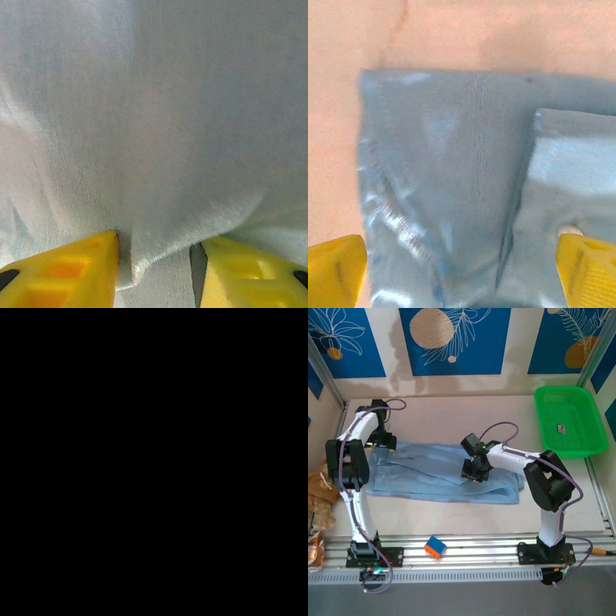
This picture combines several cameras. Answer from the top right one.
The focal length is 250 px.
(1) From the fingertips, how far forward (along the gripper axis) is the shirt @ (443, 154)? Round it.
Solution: approx. 2 in
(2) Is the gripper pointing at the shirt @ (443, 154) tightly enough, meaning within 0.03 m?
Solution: yes
